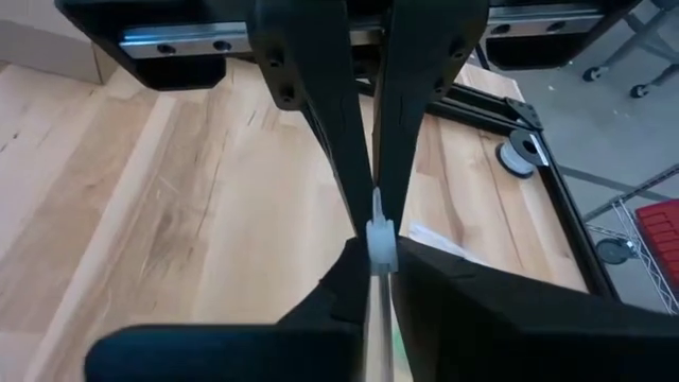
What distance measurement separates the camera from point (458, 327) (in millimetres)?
57

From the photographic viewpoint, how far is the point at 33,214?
0.871 ft

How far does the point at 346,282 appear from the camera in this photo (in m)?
0.071

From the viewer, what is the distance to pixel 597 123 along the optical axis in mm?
2450

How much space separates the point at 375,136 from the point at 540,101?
267.4cm

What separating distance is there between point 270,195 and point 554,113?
2.545 metres

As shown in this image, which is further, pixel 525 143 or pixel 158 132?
pixel 525 143

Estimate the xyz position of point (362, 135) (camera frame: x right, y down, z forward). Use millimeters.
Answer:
(6, -18, 107)

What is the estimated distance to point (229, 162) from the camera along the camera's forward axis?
351 millimetres

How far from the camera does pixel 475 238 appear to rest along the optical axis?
41.1cm

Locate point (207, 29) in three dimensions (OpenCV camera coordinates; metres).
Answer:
(-0.048, -0.058, 0.120)

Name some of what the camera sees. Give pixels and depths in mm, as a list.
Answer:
- white zip strip [381,243]: 101 mm

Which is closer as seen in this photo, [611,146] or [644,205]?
[644,205]

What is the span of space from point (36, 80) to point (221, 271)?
0.265 m

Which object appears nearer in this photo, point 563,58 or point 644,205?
point 563,58

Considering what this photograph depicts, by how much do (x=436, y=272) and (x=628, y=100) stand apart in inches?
149.04

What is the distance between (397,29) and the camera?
0.330ft

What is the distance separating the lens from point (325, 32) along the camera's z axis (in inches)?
3.92
